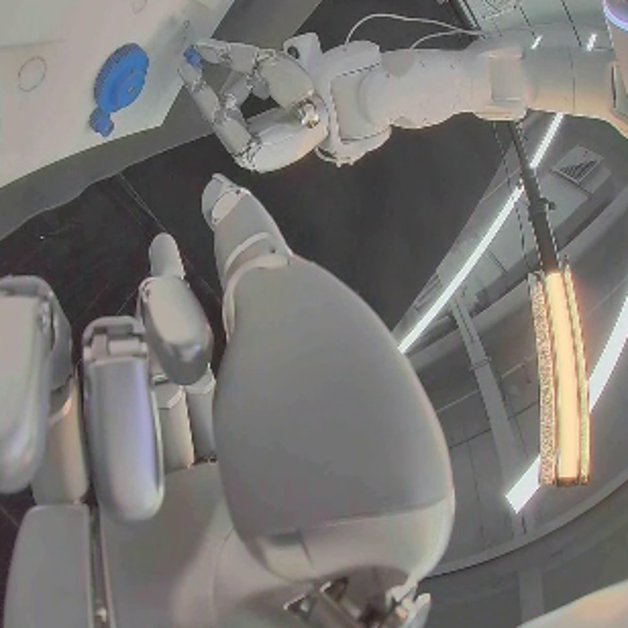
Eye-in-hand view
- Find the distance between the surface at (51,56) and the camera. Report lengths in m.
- Approximately 0.095m
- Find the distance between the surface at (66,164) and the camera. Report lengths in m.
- Approximately 0.190m
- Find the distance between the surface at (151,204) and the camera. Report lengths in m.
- Approximately 0.866m
